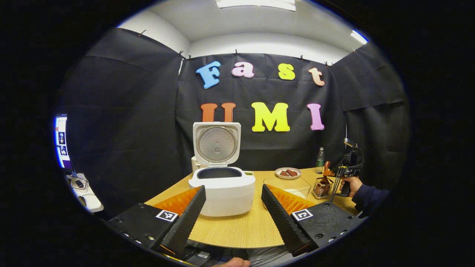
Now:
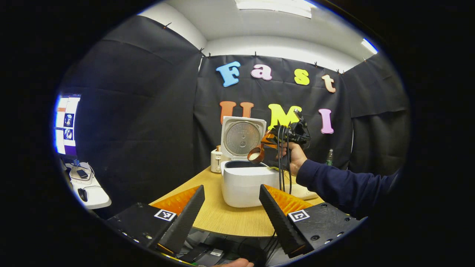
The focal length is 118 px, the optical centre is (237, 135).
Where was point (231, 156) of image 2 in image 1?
[206, 163]
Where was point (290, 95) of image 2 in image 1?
[274, 92]
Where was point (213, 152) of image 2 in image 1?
[193, 158]
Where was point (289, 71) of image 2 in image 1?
[272, 66]
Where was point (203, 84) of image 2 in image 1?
[184, 87]
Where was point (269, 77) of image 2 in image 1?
[251, 74]
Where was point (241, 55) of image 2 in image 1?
[221, 54]
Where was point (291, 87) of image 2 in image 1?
[276, 83]
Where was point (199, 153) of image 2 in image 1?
[185, 158]
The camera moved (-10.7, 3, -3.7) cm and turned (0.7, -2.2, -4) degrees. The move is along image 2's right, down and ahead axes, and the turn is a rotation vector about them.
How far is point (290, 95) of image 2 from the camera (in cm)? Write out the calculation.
Match in image 1: (274, 92)
Lens distortion: too large to triangulate
Depth ≈ 102.4 cm
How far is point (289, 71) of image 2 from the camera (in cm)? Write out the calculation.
Match in image 1: (272, 66)
Lens distortion: too large to triangulate
Depth ≈ 100.1 cm
